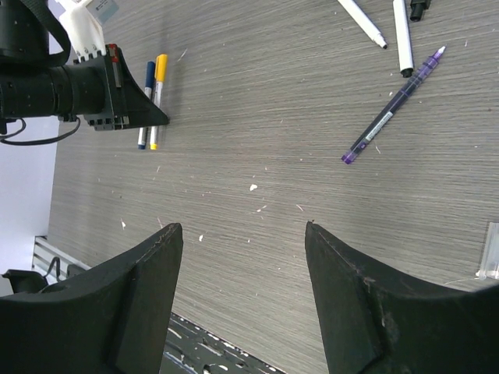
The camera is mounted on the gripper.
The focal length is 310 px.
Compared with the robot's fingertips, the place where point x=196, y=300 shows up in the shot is lower.
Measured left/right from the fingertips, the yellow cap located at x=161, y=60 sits 124mm left.
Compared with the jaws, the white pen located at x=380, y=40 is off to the right.
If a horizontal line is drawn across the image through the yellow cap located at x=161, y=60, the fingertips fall below it.
